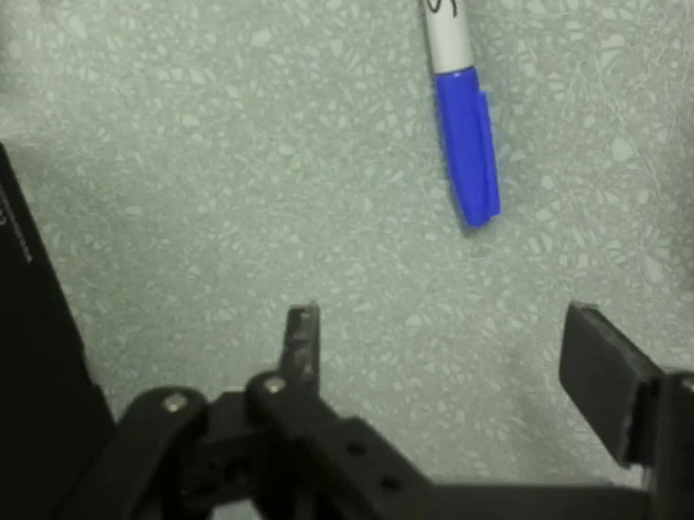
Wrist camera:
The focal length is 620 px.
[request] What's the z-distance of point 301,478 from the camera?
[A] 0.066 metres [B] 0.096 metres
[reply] B
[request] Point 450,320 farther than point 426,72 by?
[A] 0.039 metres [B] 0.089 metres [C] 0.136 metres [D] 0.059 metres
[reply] A
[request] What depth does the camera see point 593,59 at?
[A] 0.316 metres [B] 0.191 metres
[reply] B
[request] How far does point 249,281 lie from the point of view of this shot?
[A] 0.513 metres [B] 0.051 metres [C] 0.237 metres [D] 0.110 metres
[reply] C
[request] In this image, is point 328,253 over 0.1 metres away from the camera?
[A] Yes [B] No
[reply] A
